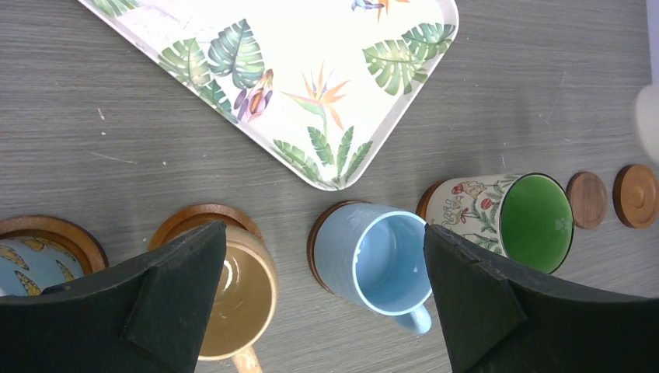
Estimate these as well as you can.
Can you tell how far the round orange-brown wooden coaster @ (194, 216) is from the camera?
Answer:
about 12.3 in
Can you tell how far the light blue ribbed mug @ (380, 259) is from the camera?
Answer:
about 14.8 in
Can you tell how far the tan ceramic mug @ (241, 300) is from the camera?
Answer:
about 11.0 in
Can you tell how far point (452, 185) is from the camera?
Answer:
about 15.2 in
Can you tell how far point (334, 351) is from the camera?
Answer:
about 14.6 in
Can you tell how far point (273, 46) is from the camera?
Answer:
about 13.7 in
